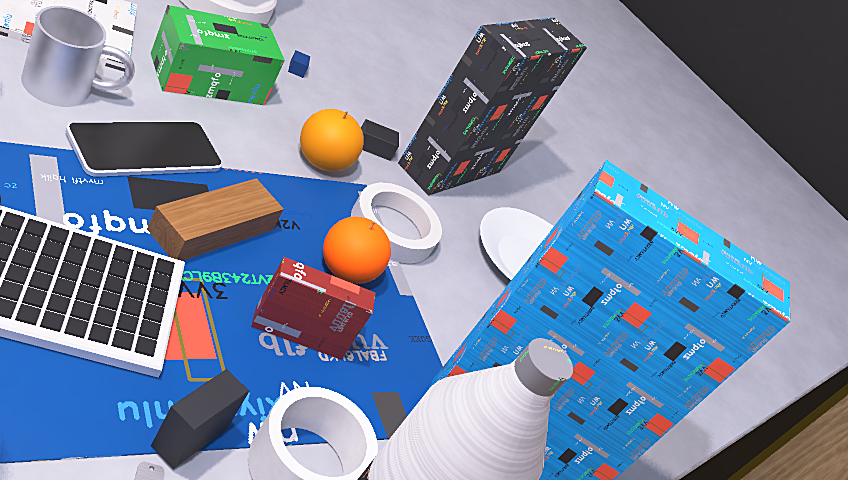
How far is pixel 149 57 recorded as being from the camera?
3.523 feet

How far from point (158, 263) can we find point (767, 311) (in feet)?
1.714

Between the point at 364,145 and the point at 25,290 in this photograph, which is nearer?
the point at 25,290

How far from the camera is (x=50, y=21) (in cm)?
93.7

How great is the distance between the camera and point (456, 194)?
3.857 feet

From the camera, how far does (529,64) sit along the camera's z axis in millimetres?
1050

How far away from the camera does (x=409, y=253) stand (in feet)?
3.337

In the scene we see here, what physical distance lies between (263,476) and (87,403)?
0.492 ft

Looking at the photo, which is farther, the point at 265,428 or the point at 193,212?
the point at 193,212

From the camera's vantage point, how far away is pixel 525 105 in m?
1.138

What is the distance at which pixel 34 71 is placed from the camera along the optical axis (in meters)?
0.922

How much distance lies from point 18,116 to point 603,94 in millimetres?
1010

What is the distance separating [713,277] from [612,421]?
6.87 inches

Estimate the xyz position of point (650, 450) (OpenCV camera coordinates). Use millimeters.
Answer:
(248, 231, 1006)

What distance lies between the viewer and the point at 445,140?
1.105 meters

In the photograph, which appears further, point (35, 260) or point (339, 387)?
point (339, 387)

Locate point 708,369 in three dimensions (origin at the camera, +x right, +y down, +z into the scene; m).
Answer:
(0.231, 0.105, 0.744)
